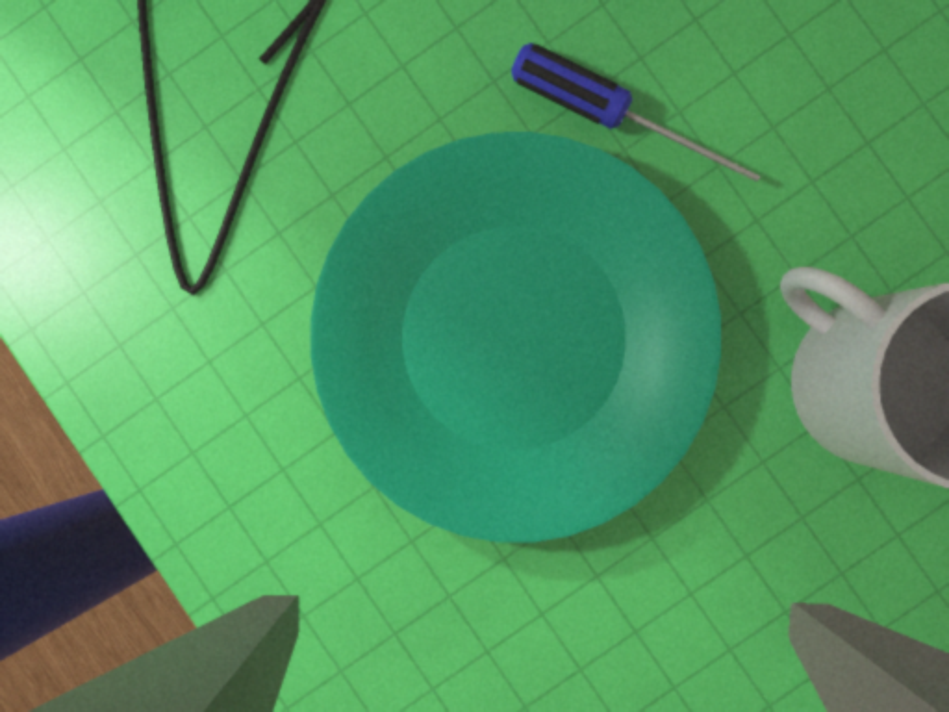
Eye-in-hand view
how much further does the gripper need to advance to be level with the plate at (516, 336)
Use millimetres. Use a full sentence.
Depth-wise, along the approach, the plate at (516, 336) lies in front of the fingers by 317 mm.
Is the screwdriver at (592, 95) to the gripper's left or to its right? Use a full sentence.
With the gripper as reference, the screwdriver at (592, 95) sits to the right.
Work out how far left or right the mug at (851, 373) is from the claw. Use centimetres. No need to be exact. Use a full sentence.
The side offset from the fingertips to the mug at (851, 373) works out to 15 cm to the right.
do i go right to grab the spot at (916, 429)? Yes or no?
yes
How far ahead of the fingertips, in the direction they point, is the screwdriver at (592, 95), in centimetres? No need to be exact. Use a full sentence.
Only counting the approach direction, the screwdriver at (592, 95) is forward of the fingertip plane by 32 cm.
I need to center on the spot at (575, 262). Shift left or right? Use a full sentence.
To grasp the spot at (575, 262), the jaws have to slide right.
